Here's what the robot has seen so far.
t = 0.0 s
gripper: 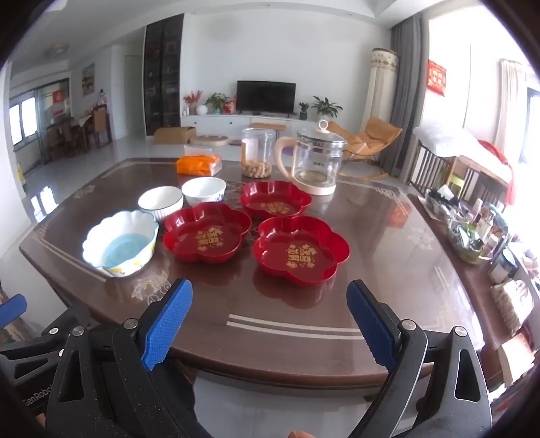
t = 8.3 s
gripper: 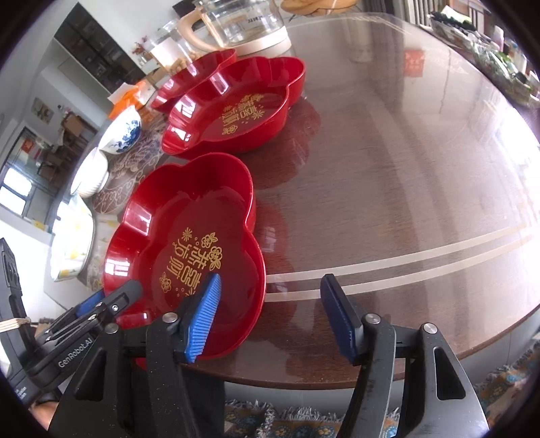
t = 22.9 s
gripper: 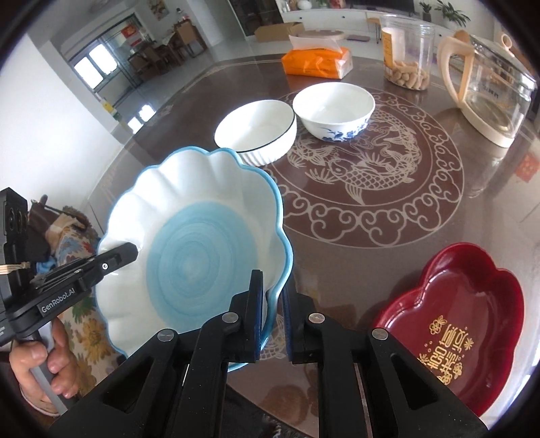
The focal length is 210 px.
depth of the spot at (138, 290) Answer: 15.9 centimeters
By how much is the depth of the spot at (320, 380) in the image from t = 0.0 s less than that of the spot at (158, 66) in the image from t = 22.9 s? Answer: 283.4 centimeters
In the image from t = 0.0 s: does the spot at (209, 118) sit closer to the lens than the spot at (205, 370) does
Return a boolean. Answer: False
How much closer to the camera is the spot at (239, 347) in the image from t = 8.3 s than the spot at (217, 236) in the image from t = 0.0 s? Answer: 30.1 centimeters
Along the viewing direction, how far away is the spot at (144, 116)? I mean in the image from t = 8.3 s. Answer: 40.0 centimeters
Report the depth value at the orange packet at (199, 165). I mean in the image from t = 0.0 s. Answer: 66.9 centimeters
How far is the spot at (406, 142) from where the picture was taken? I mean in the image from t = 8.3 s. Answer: 14.4 centimeters
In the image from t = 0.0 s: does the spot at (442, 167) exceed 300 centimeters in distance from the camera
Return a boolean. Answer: False
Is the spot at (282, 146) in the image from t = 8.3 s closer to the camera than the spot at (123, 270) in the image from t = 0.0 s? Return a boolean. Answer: True
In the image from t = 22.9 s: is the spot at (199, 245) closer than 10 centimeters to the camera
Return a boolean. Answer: False
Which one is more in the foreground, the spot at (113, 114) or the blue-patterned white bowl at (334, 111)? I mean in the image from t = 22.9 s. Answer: The blue-patterned white bowl at (334, 111)
